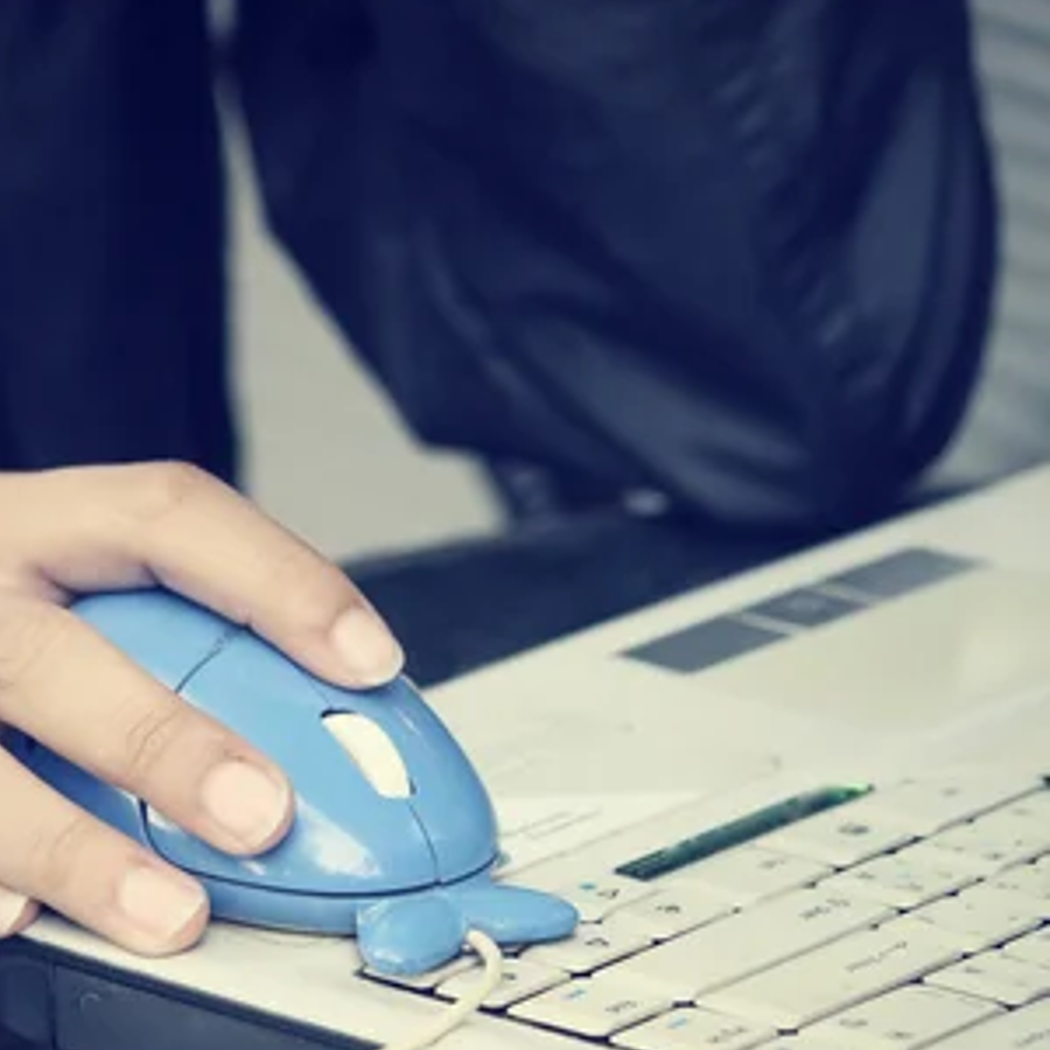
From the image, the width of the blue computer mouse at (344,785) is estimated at 1.9 inches.
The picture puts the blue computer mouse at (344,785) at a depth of 29.4 inches.
